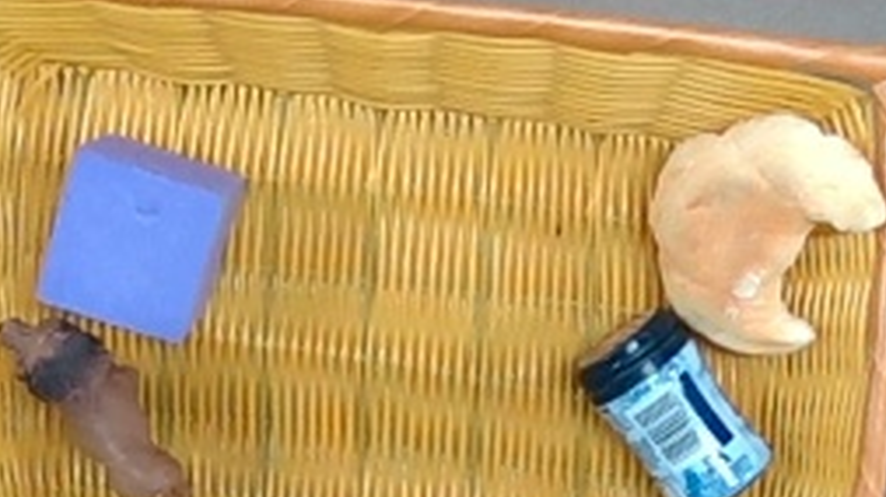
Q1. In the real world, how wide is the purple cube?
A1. About 62 mm.

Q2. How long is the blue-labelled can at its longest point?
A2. About 78 mm.

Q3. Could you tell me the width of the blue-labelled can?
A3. About 42 mm.

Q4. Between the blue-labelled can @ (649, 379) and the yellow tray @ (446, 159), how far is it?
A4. About 125 mm.

